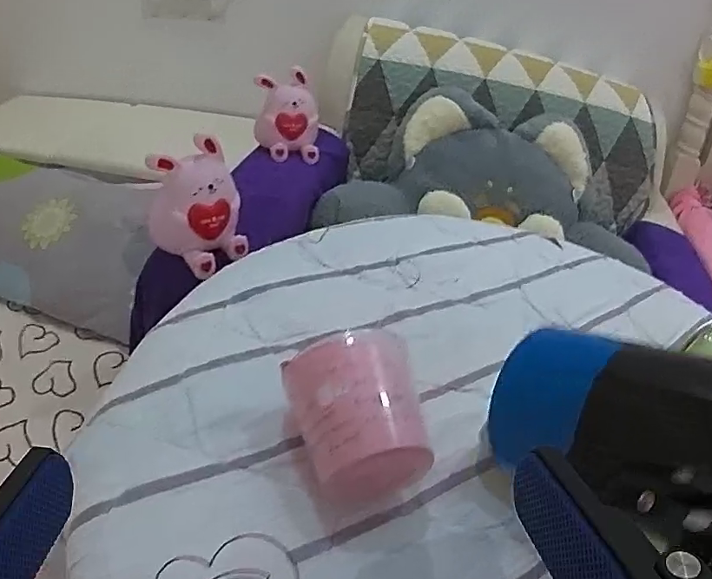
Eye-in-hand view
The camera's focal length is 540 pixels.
From this vantage point, how far off is the pink cup at <358, 417>? Roughly is fine. -> 24 centimetres.
How far is the point at <378, 223> from me, looking through this camera? Roughly is fine. -> 48 centimetres.
Which is nearer to us in this shot, the point at <362, 207> or the point at <381, 494>? -> The point at <381, 494>.
Tell me the distance from the viewpoint to the point at <247, 30>. Roughly is fine. -> 120 centimetres.
Can you measure the pink cup at <358, 417> to the point at <185, 93>? Roughly is fine. -> 133 centimetres.
The point at <545, 477> is less than 20 centimetres from camera, true? True or false? -> True.
Compare the point at <341, 59> with the point at <185, 93>: which one is closer to the camera? -> The point at <341, 59>.
